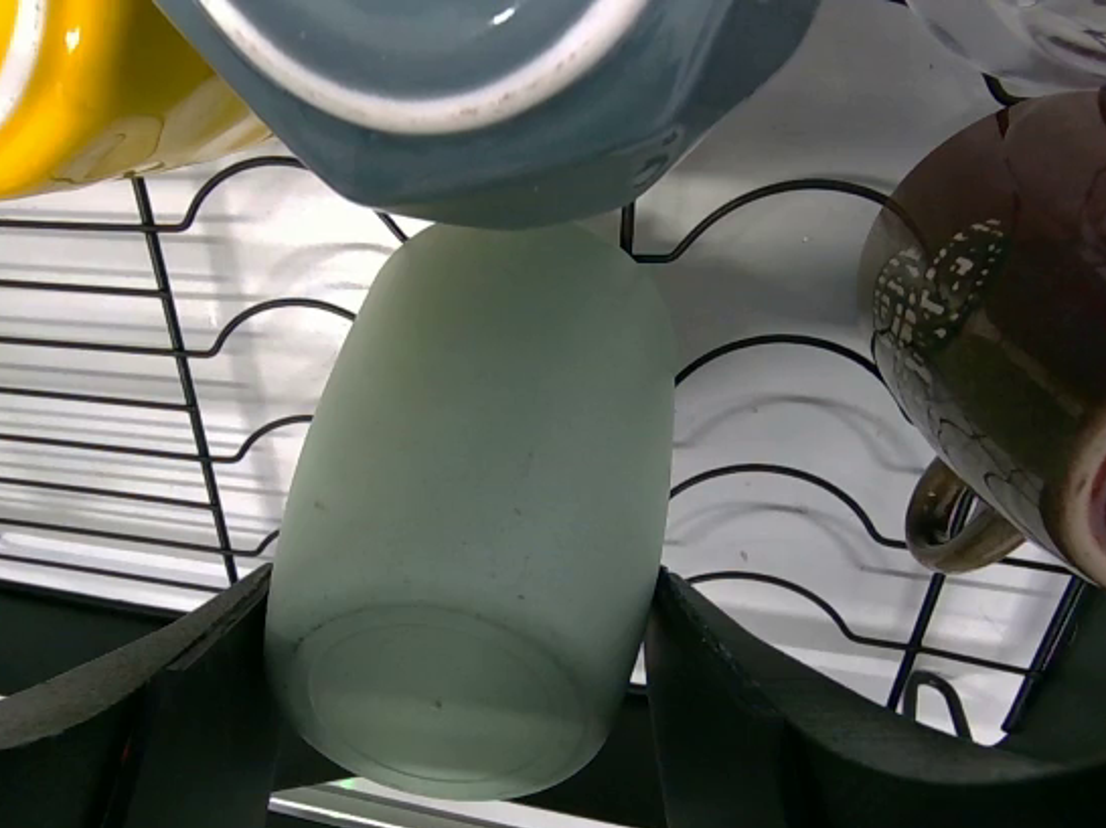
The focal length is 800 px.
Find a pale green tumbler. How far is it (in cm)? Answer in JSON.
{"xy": [470, 541], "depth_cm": 10.6}
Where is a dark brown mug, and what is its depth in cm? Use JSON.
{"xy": [1009, 254], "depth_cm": 12.2}
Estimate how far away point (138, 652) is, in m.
0.10
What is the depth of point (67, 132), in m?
0.11
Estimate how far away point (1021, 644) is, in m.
0.24
